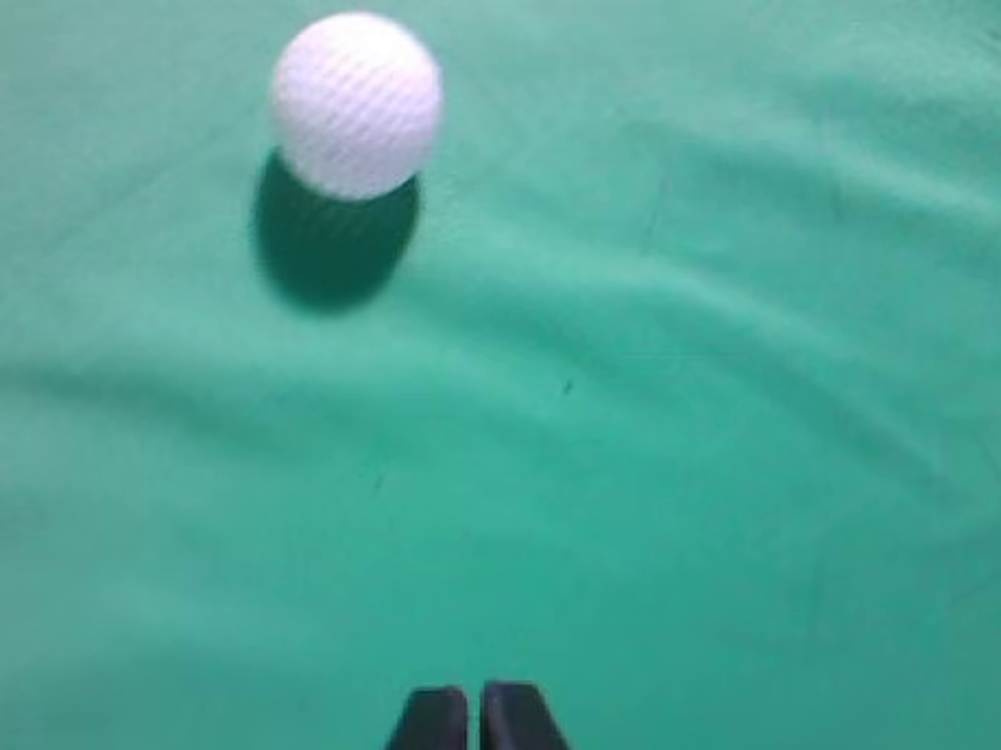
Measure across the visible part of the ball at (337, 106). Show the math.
Physical span ≈ 3.8 cm
Endpoints: (271, 106), (441, 106)
Span in pixels = 441 − 271 = 170 px
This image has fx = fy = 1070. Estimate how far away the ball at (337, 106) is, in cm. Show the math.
Distance = focal length × physical span / span in pixels = 1070 × 3.8 / 170 = 23.9 cm
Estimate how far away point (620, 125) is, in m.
0.277
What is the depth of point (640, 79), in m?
0.280
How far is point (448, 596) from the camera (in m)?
0.258
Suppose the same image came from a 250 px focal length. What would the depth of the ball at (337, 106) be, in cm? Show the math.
Distance = focal length × physical span / span in pixels = 250 × 3.8 / 170 = 5.6 cm
